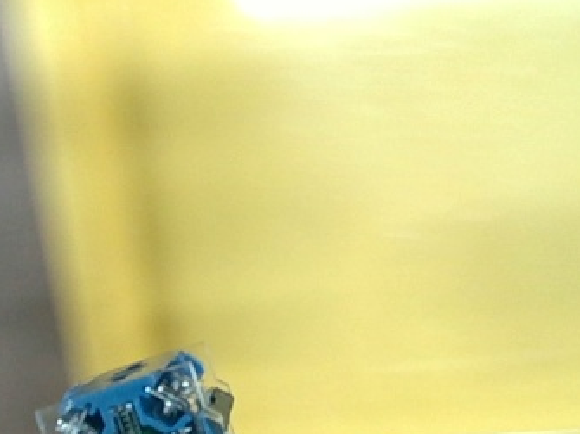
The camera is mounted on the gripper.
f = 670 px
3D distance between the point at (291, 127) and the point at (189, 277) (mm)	76
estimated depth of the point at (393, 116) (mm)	268
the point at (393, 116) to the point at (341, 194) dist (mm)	36
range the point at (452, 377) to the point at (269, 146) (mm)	131
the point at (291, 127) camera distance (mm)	267
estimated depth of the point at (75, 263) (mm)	248
